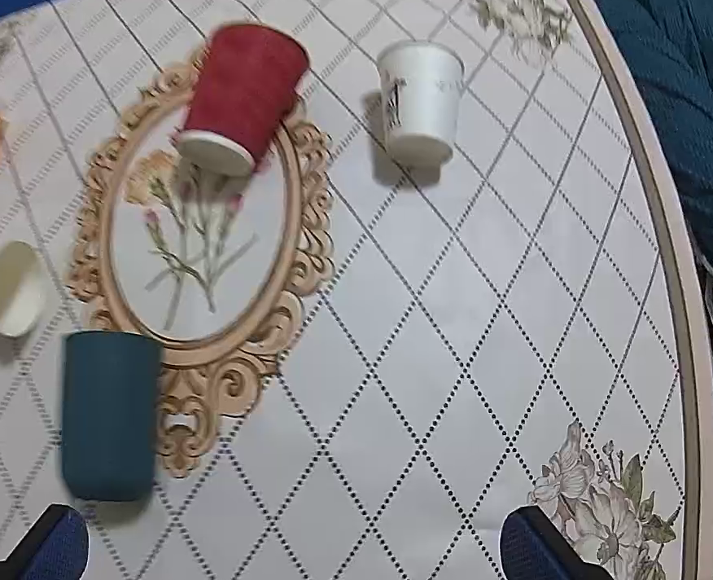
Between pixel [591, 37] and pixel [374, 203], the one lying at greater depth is pixel [591, 37].
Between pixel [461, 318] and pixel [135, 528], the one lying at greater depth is pixel [461, 318].
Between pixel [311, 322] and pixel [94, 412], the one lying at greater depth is pixel [311, 322].
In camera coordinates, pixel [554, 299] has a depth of 37.2 cm.
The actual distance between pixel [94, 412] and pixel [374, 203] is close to 25.2 cm.
